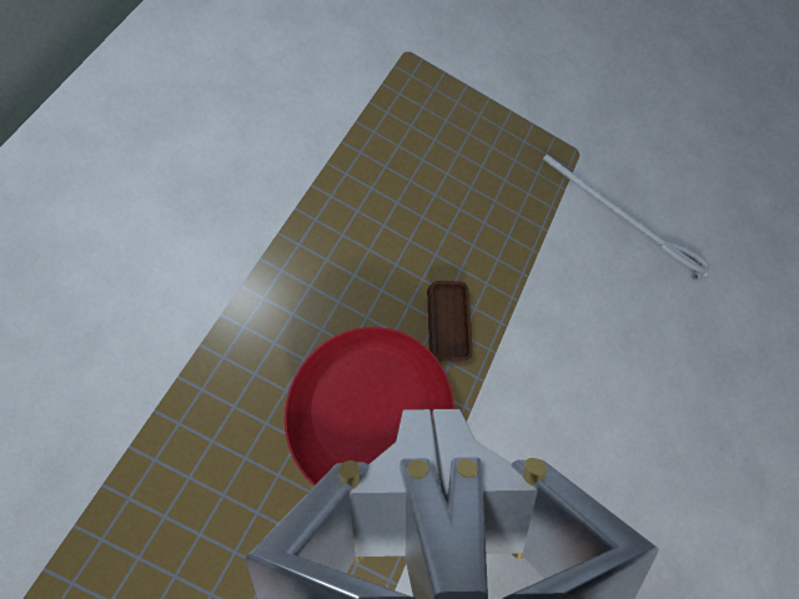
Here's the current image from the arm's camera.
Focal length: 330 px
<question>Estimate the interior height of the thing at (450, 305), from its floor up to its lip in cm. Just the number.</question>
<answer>0.8</answer>
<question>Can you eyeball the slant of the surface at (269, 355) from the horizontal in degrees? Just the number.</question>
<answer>0</answer>
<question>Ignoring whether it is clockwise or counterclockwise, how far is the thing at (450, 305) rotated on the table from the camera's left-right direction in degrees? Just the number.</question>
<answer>89</answer>
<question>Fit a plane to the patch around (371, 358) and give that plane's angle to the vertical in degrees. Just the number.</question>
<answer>90</answer>
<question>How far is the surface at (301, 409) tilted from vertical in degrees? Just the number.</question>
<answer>37</answer>
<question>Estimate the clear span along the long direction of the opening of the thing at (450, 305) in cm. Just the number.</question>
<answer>6.5</answer>
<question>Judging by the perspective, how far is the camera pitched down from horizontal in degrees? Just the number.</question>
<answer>74</answer>
